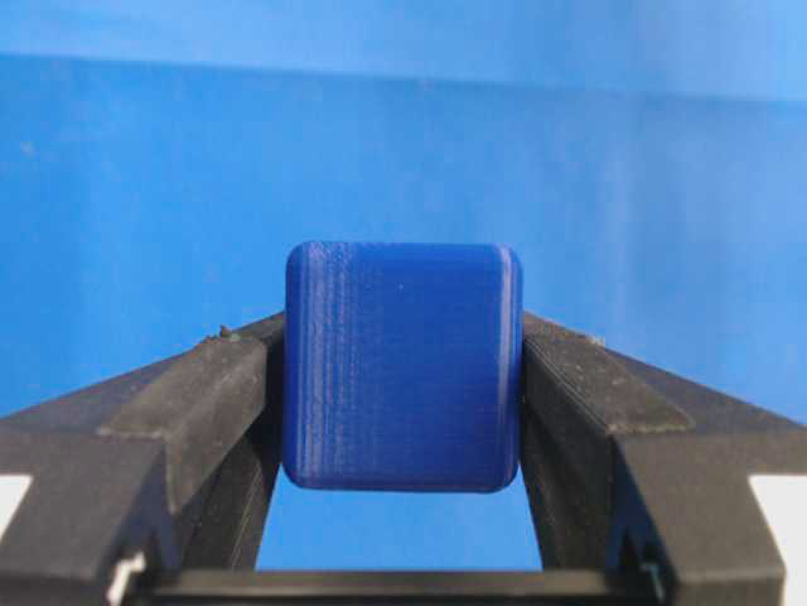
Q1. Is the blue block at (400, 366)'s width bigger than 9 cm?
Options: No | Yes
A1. No

